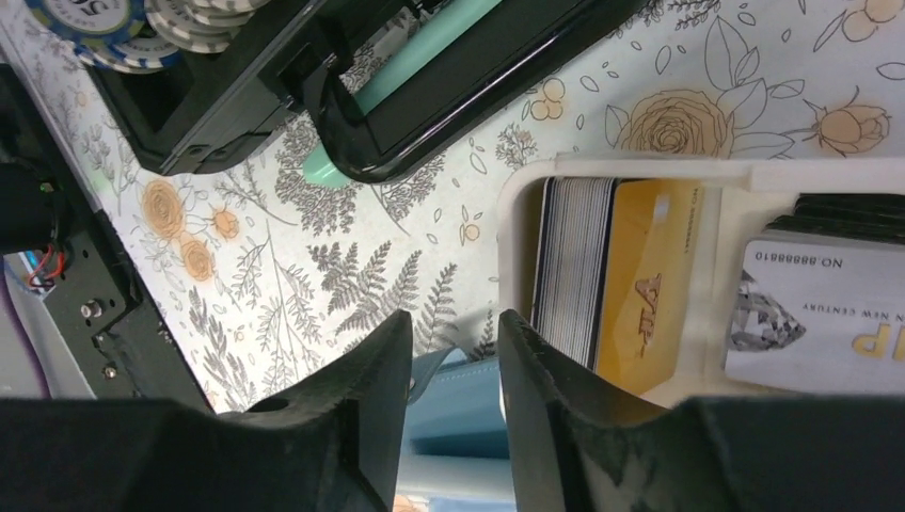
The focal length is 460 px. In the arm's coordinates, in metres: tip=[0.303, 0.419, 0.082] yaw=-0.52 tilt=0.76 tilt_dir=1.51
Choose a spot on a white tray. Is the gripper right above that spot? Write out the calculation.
White tray: pixel (756, 187)
Where the gripper would land: (517, 269)
Gap right in the picture ~ 0.080 m
Gap up in the picture ~ 0.043 m
Picture right, in the arm's axes = (cos(yaw), sin(yaw)) = (cos(-0.52), sin(-0.52)) = (0.868, -0.497)
Picture up, in the arm's axes = (-sin(yaw), cos(yaw)) = (0.497, 0.868)
Move = gap right * picture right + gap up * picture up = 0.080 * (0.868, -0.497) + 0.043 * (0.497, 0.868) = (0.091, -0.002) m
New position = tip + move = (0.303, 0.419) + (0.091, -0.002) = (0.394, 0.417) m
Length of the move = sqrt(0.091**2 + (-0.002)**2) = 0.091 m
Lined up (within 0.02 m)? 0.091 >= 0.02, so no
